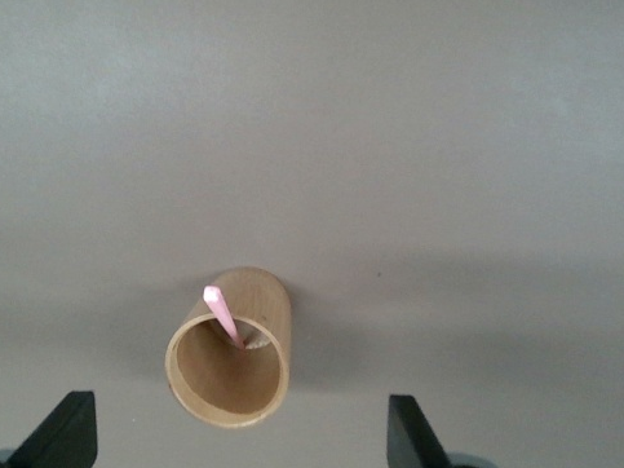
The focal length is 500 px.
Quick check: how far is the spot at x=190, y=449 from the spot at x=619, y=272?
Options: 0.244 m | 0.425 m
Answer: 0.425 m
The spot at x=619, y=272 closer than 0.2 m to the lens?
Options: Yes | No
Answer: No
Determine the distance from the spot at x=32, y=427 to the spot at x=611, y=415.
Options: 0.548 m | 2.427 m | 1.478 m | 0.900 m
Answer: 0.548 m
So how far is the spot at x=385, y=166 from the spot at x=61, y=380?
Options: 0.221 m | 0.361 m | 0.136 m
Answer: 0.361 m
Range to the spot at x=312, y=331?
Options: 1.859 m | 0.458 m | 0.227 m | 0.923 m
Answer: 0.458 m
